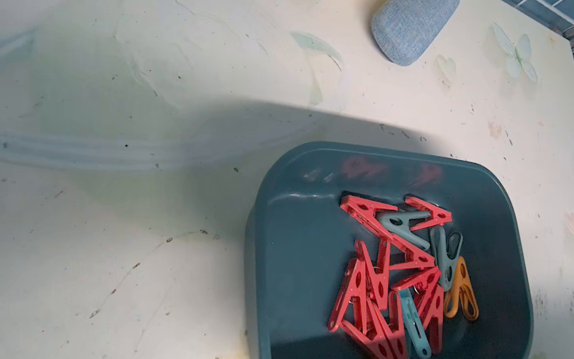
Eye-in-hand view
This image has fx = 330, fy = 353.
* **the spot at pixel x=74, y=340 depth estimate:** 20 cm
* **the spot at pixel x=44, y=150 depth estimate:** 22 cm
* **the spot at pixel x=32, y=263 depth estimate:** 20 cm
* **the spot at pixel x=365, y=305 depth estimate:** 26 cm
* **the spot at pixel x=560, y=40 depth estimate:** 56 cm
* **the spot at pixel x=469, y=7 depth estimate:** 44 cm
